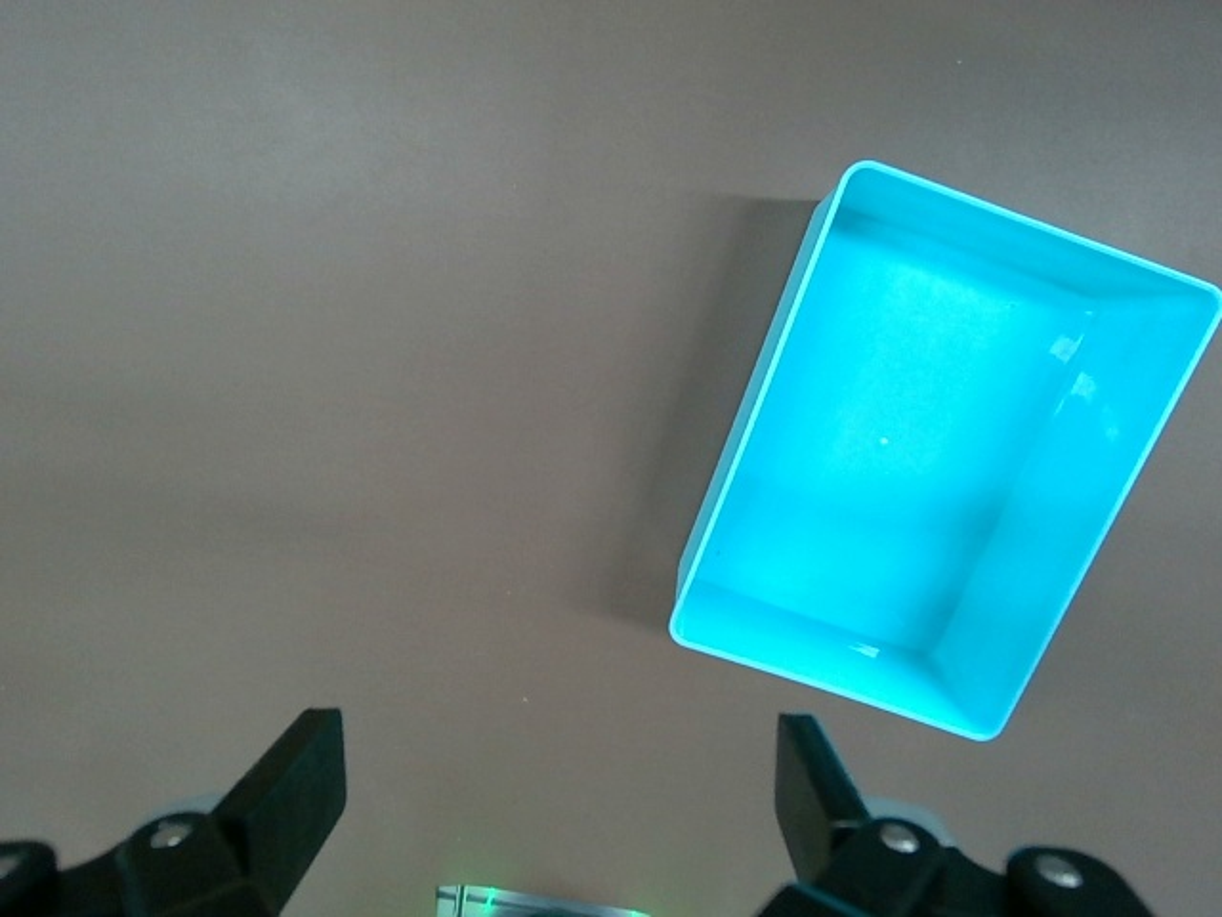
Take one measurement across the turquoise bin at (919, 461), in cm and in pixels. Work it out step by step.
True size ≈ 32.1 cm
Edges: (852, 698), (1034, 222)
Apparent size = sqrt((1034 - 852)^2 + (698 - 222)^2) = 510 px
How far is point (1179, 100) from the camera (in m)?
0.499
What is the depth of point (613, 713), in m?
0.624
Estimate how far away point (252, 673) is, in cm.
62.7
